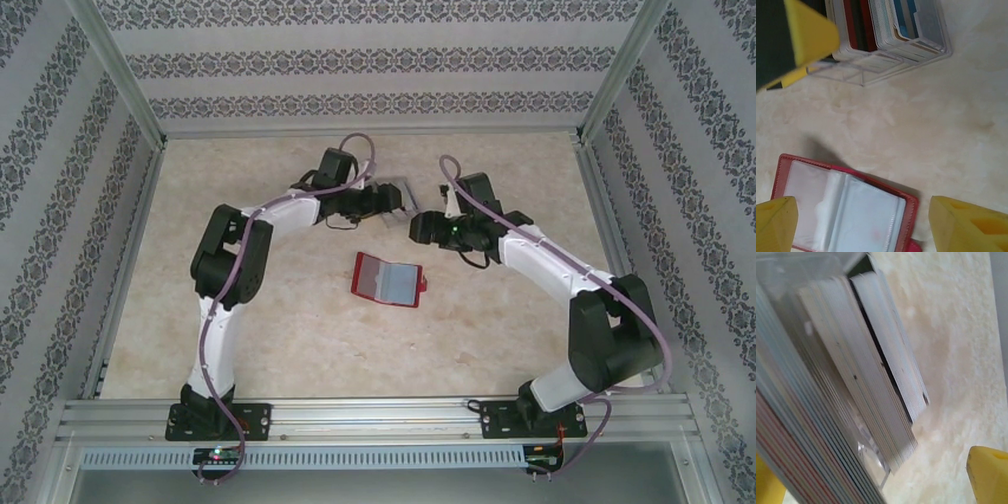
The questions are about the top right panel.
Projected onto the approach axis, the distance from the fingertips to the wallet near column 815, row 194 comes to 4.1 inches.
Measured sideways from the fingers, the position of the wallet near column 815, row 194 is 2.1 inches left.
